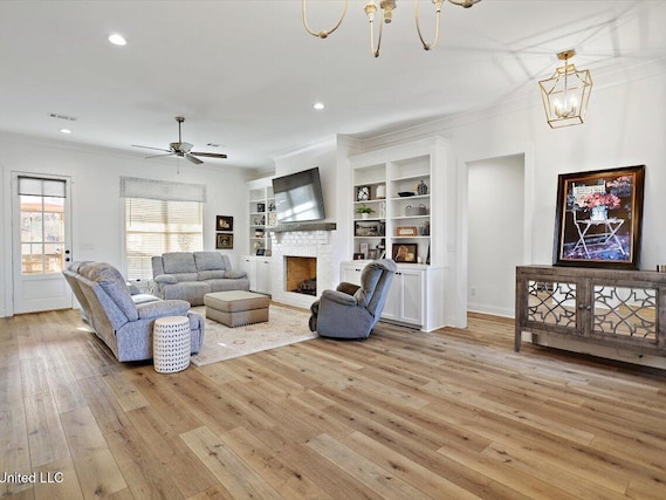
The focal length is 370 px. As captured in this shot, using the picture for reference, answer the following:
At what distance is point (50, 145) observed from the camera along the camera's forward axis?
20.8 feet

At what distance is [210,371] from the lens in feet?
11.4

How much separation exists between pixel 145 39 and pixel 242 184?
19.2 ft

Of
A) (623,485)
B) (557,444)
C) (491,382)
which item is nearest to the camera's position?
(623,485)

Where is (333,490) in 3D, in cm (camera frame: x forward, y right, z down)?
(183, 0, 120)

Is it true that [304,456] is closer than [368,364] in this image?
Yes

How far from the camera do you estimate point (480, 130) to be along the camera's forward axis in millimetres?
4875

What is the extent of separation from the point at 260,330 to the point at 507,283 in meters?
3.92

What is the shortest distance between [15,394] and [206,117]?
149 inches

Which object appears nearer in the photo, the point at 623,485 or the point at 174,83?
the point at 623,485

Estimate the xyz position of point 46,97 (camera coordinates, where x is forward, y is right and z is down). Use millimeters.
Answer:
(4384, -3403, -1808)

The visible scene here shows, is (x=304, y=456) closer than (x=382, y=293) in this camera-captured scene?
Yes

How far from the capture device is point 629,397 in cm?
288

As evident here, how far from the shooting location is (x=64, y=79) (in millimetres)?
3861

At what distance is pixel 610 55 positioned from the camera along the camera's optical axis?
3408 millimetres

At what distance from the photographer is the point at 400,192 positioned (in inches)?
218

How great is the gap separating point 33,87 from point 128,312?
2789 mm

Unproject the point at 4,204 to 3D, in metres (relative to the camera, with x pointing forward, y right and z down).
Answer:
(5.96, -5.30, -0.74)

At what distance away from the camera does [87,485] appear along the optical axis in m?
1.88

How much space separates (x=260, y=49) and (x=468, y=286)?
4.92 metres

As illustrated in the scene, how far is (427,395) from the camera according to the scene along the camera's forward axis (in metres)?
2.93

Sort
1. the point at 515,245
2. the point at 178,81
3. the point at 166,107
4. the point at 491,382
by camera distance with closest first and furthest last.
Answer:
the point at 491,382 → the point at 178,81 → the point at 166,107 → the point at 515,245

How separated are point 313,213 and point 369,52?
11.3 ft
